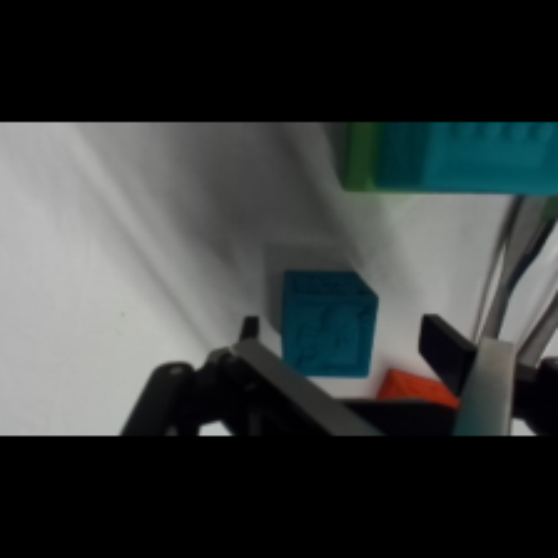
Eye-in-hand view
### Please give distance of pixel x=272, y=312 from the blue cube seen at x=327, y=325.
A. 1.6 inches
B. 2.4 inches
B

### is pixel x=33, y=412 closer than 14 inches to the camera
A. No
B. Yes
B

### If I'm looking through this camera, how far away is the blue cube seen at x=327, y=325?
A. 3.6 inches
B. 14.4 inches
C. 28.5 inches
D. 7.2 inches
D

### How far does pixel x=170, y=300 lie from the point of view of this shot?
A. 4.5 inches
B. 9.0 inches
B

### Depth reading at the teal-green block seen at x=462, y=155?
A. 7.6 inches
B. 4.2 inches
B

### How far away from the viewer does pixel x=75, y=384 sit?
A. 21.2 inches
B. 4.5 inches
C. 9.8 inches
C

